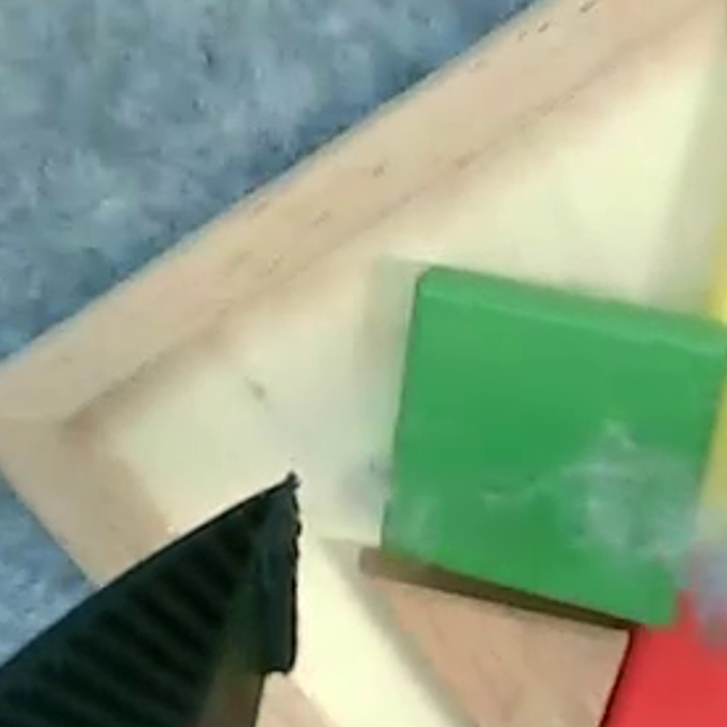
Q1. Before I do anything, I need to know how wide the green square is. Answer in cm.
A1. 3.4

